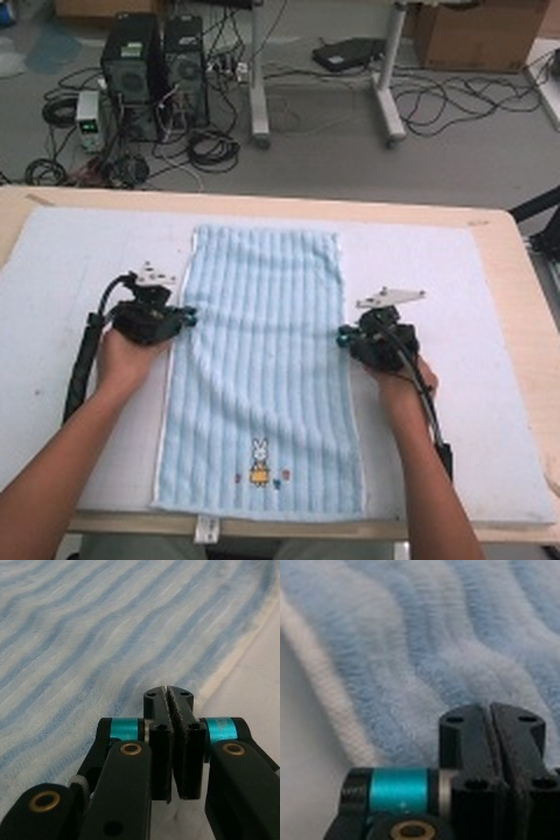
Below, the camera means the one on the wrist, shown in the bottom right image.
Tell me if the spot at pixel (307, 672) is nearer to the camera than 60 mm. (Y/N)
N
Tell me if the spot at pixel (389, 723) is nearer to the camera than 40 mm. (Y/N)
N
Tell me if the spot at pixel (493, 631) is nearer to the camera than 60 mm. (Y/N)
N
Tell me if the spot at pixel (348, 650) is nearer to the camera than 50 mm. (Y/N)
N
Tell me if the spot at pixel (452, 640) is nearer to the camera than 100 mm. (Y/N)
N
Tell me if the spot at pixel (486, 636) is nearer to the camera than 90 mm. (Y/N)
N
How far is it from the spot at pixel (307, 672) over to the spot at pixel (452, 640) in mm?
approx. 37 mm
